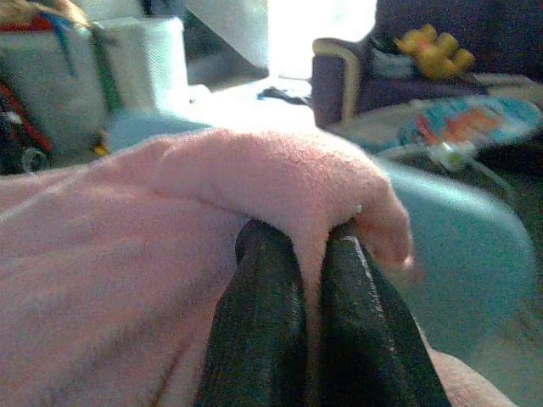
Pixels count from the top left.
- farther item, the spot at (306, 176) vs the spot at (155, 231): The spot at (155, 231).
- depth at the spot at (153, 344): 77 millimetres.
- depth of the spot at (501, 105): 1088 millimetres.
